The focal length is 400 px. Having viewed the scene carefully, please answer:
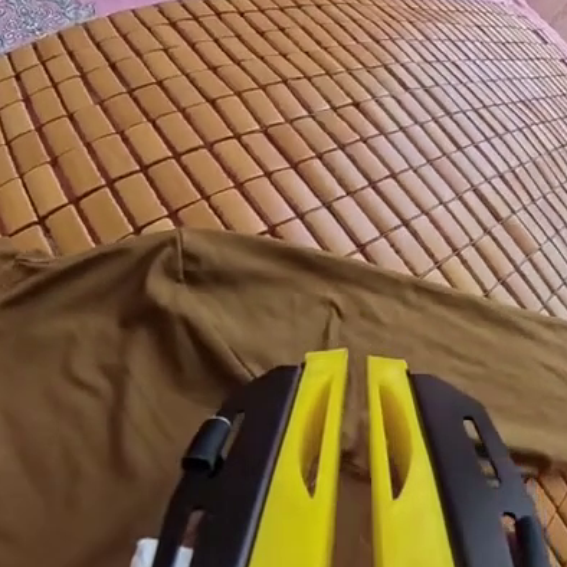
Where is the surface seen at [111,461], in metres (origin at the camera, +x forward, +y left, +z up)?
(0.189, 0.092, -0.086)

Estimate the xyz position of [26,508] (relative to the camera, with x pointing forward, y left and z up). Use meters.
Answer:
(0.167, 0.137, -0.105)

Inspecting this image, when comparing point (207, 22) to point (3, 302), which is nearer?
point (3, 302)

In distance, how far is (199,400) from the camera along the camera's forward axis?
21.2 centimetres

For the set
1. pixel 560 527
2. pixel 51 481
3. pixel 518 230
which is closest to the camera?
pixel 51 481

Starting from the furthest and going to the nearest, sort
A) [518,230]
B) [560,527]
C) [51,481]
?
[518,230] → [560,527] → [51,481]

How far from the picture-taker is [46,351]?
0.670 ft

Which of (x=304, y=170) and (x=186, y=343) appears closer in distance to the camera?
(x=186, y=343)

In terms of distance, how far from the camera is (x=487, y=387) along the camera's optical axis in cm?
24.9

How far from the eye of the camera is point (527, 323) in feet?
0.929

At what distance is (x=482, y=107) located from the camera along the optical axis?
41.3 centimetres

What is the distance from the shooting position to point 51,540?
165 millimetres

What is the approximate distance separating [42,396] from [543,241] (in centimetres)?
41.6

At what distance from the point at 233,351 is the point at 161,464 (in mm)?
72

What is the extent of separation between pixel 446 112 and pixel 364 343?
0.285 metres

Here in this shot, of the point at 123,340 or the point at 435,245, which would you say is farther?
the point at 435,245

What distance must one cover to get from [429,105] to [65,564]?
0.470 meters

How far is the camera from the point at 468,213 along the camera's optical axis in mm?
327

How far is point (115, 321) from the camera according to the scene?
219mm

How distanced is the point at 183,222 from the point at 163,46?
7.56 inches

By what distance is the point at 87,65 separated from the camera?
1.009 feet

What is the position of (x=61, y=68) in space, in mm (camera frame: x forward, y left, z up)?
(302, 193, 185)

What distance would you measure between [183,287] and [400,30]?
423mm
